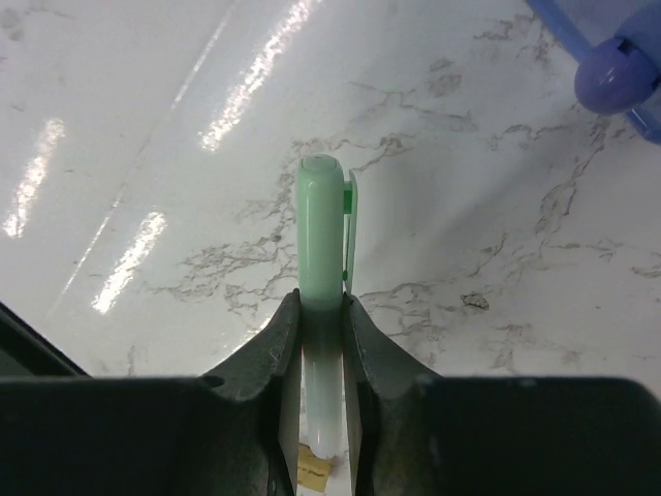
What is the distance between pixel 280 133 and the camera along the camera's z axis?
6.81 inches

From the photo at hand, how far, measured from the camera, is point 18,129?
20.6cm

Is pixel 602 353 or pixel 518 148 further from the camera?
pixel 602 353

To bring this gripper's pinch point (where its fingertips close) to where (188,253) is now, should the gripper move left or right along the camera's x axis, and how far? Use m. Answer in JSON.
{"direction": "left", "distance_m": 0.071}

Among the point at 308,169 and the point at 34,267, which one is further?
the point at 34,267

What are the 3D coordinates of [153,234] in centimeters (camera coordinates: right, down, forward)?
(-9.2, -0.8, 21.1)

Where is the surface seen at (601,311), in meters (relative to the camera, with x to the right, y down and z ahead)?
(0.116, 0.026, 0.169)

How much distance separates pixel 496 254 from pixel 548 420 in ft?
0.490

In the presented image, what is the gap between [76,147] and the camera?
20.2cm

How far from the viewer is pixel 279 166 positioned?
17.9 cm

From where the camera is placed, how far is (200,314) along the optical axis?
0.225 meters

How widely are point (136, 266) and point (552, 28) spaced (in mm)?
218

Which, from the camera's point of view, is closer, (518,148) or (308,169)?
(308,169)

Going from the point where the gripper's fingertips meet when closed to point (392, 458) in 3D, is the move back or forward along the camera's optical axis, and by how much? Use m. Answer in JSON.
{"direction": "back", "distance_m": 0.097}

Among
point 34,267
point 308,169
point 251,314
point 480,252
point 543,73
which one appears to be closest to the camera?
point 308,169

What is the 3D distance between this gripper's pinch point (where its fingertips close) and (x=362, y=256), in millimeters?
45

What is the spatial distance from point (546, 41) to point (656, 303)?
0.113 m

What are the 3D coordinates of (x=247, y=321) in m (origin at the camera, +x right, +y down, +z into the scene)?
(-0.044, 0.039, 0.219)

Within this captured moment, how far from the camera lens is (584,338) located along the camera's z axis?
0.176 metres

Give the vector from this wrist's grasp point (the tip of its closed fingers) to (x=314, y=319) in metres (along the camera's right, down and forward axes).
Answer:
(-0.003, 0.003, -0.015)

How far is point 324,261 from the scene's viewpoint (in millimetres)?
126

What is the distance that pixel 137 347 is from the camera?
0.249 m

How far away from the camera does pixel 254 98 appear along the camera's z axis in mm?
170

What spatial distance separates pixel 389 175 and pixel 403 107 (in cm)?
2.7

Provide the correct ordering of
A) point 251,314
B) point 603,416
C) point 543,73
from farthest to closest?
point 251,314 > point 543,73 > point 603,416

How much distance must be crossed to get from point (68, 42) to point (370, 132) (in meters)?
0.143

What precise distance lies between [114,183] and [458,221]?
16.9 cm
